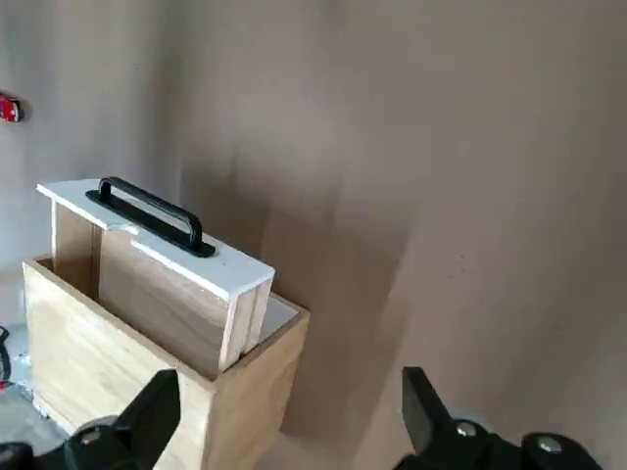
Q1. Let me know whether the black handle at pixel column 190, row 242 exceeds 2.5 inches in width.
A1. no

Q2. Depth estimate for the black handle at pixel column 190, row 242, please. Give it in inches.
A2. 16.4

